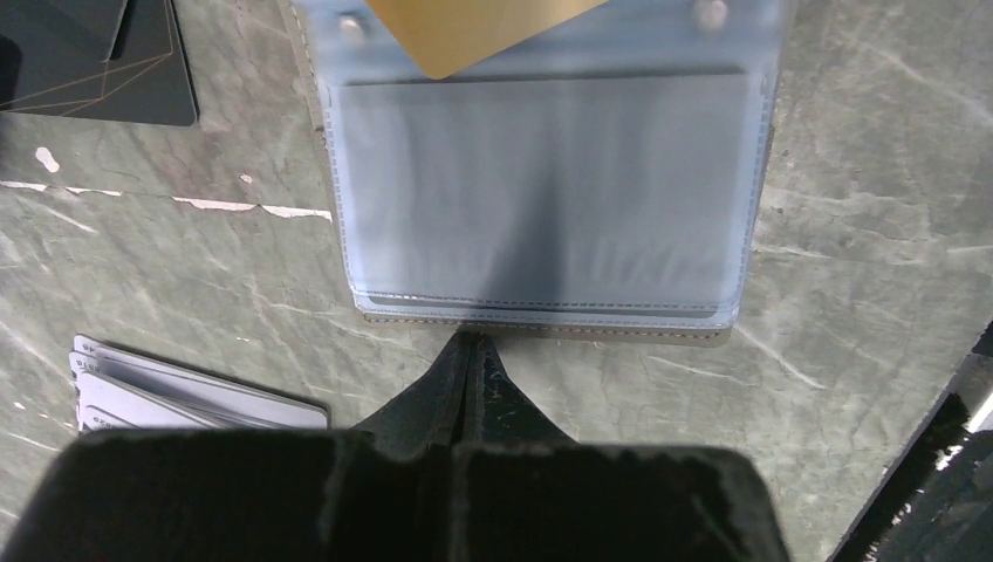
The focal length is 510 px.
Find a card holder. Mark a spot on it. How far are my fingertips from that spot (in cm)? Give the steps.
Where the fingertips would meet: pixel (474, 343), depth ≈ 14.9 cm
Card holder: pixel (540, 199), depth ≈ 11.2 cm
Forward = object depth - fingertip depth = 11.2 - 14.9 = -3.7 cm
Right of the fingertips ≈ 1.6 cm
Down from the fingertips ≈ -3.6 cm
Distance = √(forward² + right² + down²) = √((-3.7)² + 1.6² + (-3.6)²) = 5.4 cm
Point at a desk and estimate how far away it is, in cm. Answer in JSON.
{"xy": [868, 234], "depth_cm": 11.8}
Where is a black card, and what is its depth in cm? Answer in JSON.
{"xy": [107, 70], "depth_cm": 12.2}
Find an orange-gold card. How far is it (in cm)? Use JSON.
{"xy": [468, 28], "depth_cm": 9.4}
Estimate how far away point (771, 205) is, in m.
0.118
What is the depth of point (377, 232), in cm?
12.4
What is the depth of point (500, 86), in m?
0.102
